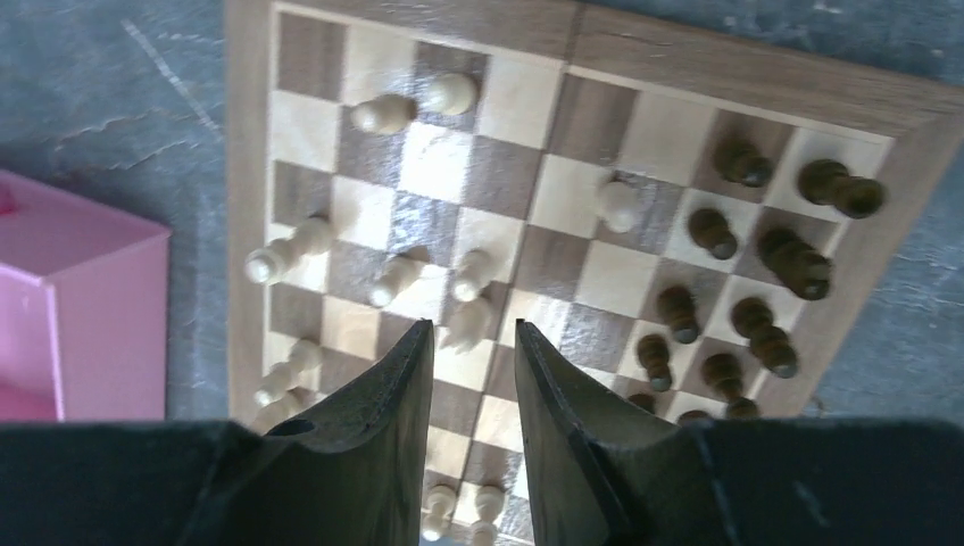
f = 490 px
**farther from the fingertips — the pink tray at (82, 253) or the board at (621, 90)?**
pink tray

**With the pink tray at (82, 253) as the reference, is the small dark pawn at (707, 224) to its left or right in the image?**
right

**To put the board at (621, 90) at the small dark pawn, which way in the frame must it move? Answer with up or down.**
down

